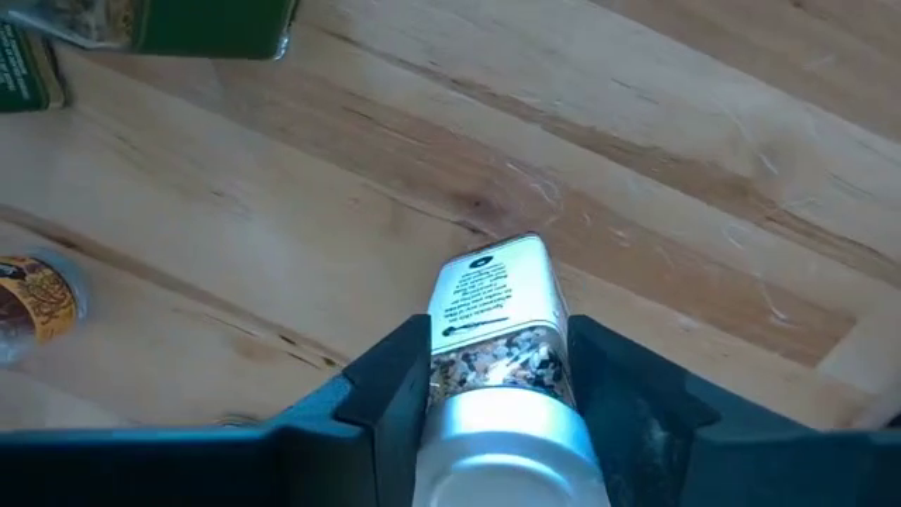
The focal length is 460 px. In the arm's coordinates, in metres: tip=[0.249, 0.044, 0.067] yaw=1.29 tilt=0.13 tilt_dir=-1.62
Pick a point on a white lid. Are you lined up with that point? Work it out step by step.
White lid: at (510, 448)
Where the gripper would land: (503, 332)
Gap right in the image: about 0.003 m
Gap up in the image: about -0.011 m
Image right, in the arm's axes = (cos(yaw), sin(yaw)) = (cos(1.29), sin(1.29)) = (0.277, 0.961)
Image up, in the arm's axes = (-sin(yaw), cos(yaw)) = (-0.961, 0.277)
Move = gap right * image right + gap up * image up = 0.003 * (0.277, 0.961) + (-0.011) * (-0.961, 0.277) = (0.011, 0.000) m
Goal = tip + move = (0.249, 0.044) + (0.011, 0.000) = (0.260, 0.044) m
Distance to move = sqrt(0.011^2 + 0.000^2) = 0.011 m
Lined up (within 0.02 m)? 0.011 < 0.02, so yes
